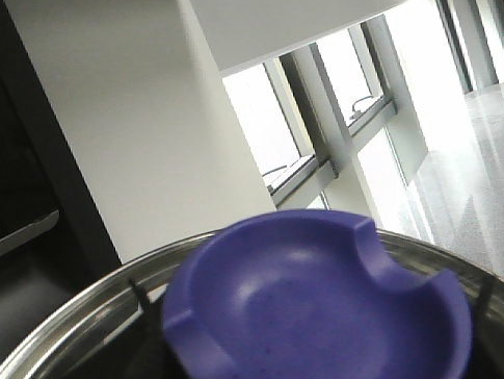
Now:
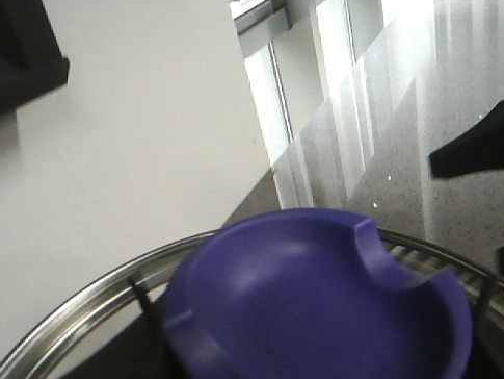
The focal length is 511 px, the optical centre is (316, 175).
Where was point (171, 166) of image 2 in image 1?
hidden
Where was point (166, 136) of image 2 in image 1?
hidden
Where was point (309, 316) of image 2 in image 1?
moved
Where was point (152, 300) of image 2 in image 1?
on the gripper
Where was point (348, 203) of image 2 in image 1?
hidden
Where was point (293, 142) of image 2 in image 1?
hidden
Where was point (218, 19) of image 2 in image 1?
[258, 207]
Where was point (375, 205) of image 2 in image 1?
hidden
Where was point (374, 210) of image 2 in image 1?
hidden
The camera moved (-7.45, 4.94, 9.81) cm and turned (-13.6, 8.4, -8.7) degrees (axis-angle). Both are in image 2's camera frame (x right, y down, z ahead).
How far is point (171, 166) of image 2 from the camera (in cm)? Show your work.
In image 1: hidden, so can't triangulate
Depth ≈ 62.8 cm
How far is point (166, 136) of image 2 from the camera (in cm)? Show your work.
In image 1: hidden, so can't triangulate
Depth ≈ 61.7 cm
